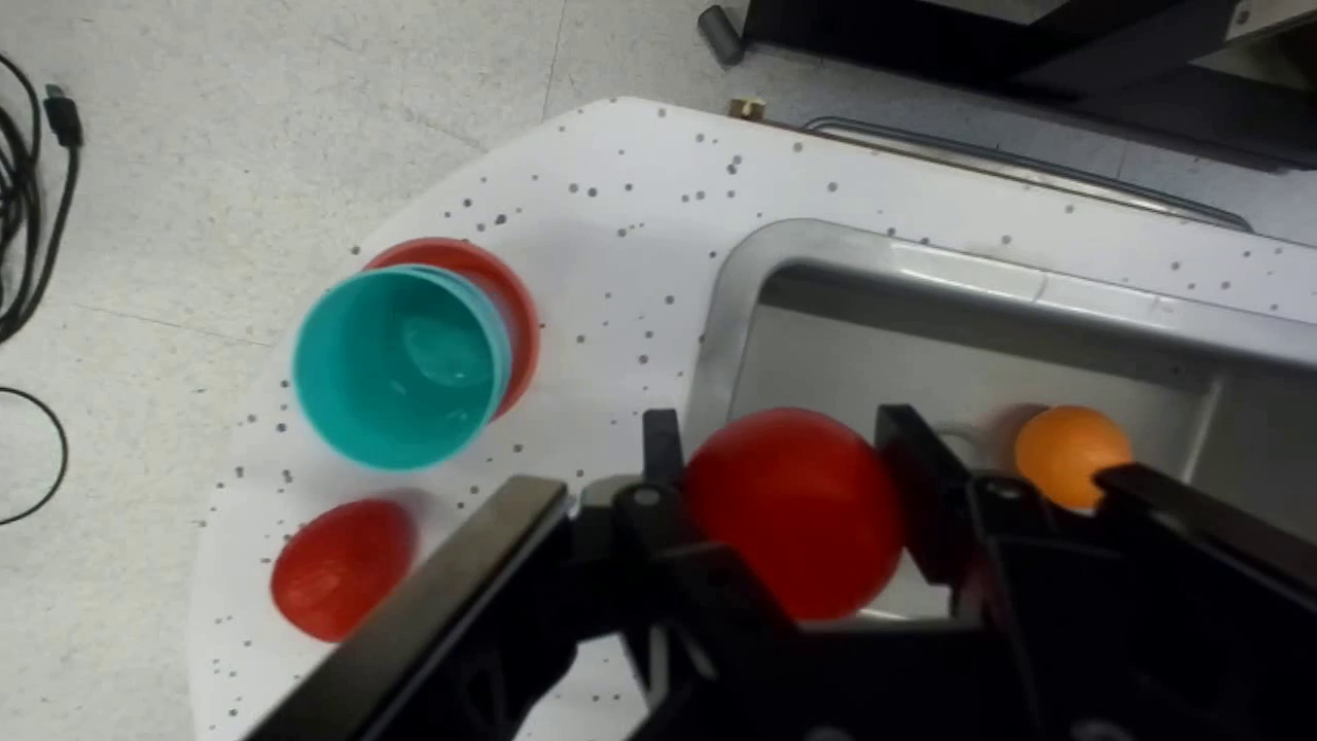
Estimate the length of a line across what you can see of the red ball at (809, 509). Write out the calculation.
Actual size ≈ 4.4 cm
Edge pixels: (724, 428), (886, 583)
Size in pixels = √((886 − 724)² + (583 − 428)²) = 224 px
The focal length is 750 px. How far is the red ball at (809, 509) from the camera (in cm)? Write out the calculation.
Depth = focal length × actual size ÷ size in pixels = 750 × 4.4 ÷ 224 = 14.7 cm
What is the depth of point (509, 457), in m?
0.267
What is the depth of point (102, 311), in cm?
81.0
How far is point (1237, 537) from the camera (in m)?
0.113
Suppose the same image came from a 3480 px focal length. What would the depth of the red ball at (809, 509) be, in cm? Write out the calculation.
Depth = focal length × actual size ÷ size in pixels = 3480 × 4.4 ÷ 224 = 68.4 cm
